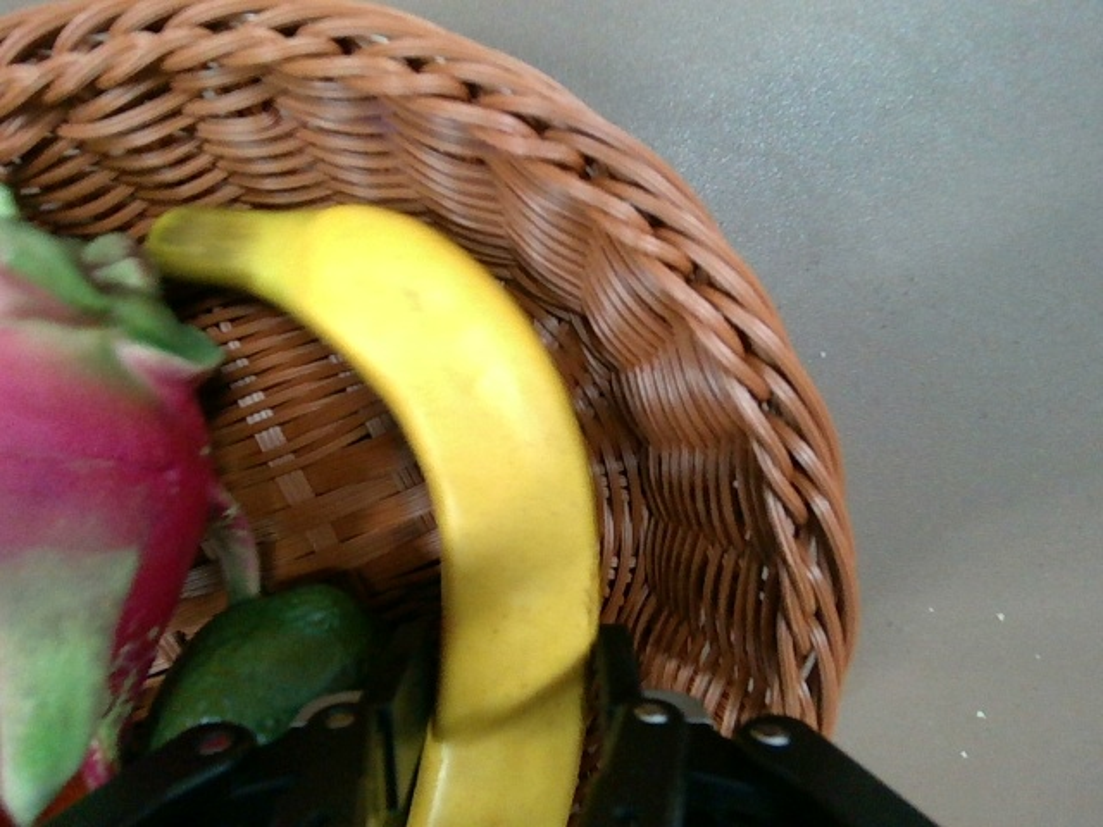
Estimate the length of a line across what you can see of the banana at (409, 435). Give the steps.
Actual size ≈ 13.8 cm
Edges: (306, 208), (572, 795)
Apparent size = √((572 − 306)² + (795 − 208)²) = 644 px
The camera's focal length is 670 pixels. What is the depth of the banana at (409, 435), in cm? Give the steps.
Depth = focal length × actual size / apparent size = 670 × 13.8 / 644 = 14.4 cm
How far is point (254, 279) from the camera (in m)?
0.14
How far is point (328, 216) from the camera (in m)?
0.14
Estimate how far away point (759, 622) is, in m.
0.14
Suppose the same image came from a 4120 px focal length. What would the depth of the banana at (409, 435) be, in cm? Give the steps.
Depth = focal length × actual size / apparent size = 4120 × 13.8 / 644 = 88.3 cm
